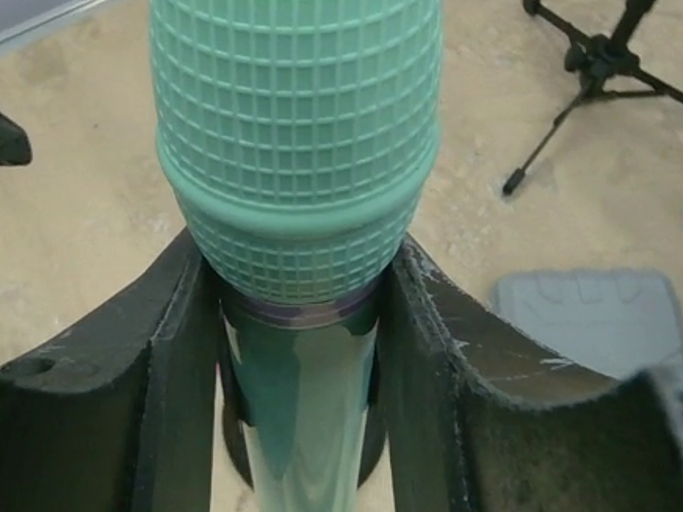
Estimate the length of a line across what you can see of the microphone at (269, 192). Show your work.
True size ≈ 3.8 cm
Opposite edges: (174, 192), (420, 192)
Apparent size = 420 − 174 = 246 px
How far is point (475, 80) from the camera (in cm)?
58.1
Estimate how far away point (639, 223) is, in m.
0.512
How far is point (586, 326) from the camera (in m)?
0.429
